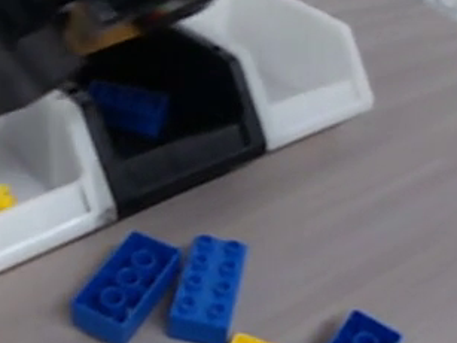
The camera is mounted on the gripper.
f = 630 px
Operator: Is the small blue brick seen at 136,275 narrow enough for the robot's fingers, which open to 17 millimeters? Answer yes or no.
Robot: No
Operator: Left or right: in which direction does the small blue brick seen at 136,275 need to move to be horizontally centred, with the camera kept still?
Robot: right
